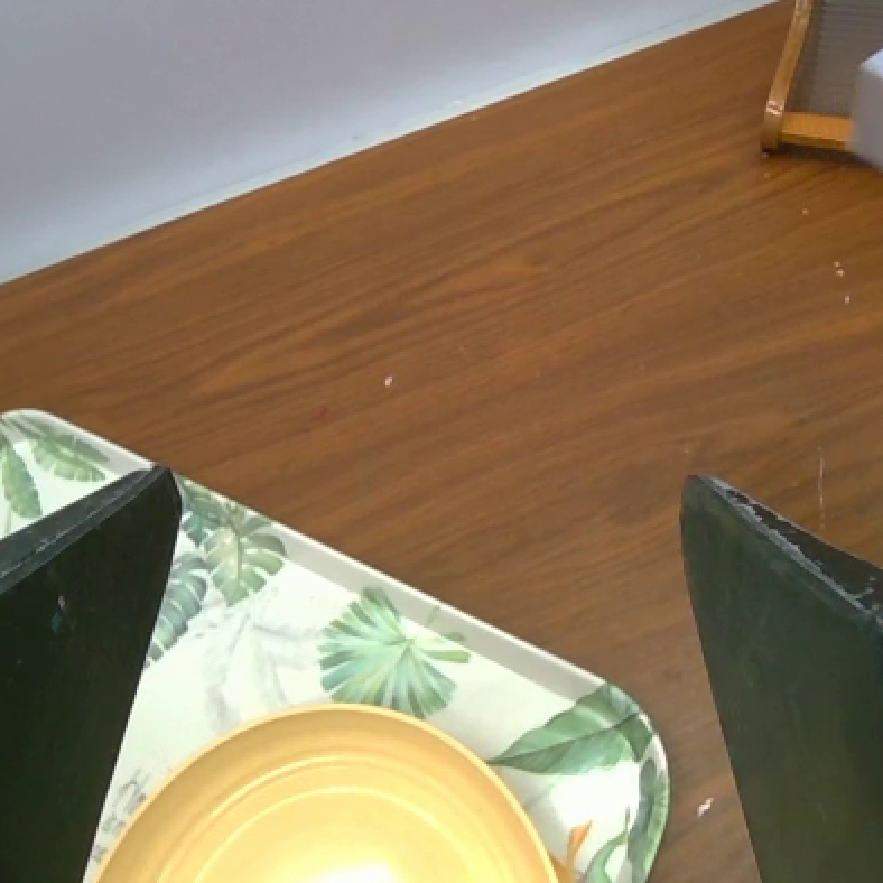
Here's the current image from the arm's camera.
The sideways correction needed to align the end effector with the plate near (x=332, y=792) is 5.2 centimetres to the left.
The axial distance from the jaws to the plate is 2.7 centimetres.
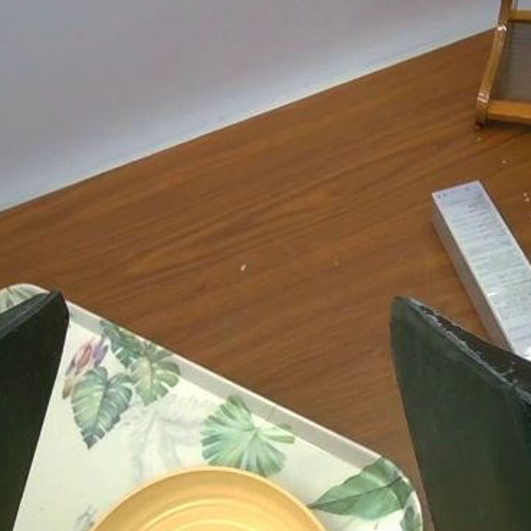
The sideways correction needed to align the end effector with the plate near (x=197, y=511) is 3.2 centimetres to the left.
The axial distance from the jaws to the plate is 2.5 centimetres.
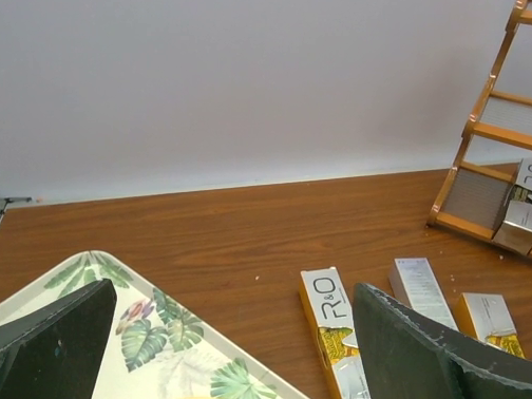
The sideways correction needed to align the end effector with the yellow-ended carton near (x=326, y=303) is 9.5 centimetres to the right.
The axial distance from the jaws to the yellow-ended carton near (x=326, y=303) is 17.5 centimetres.
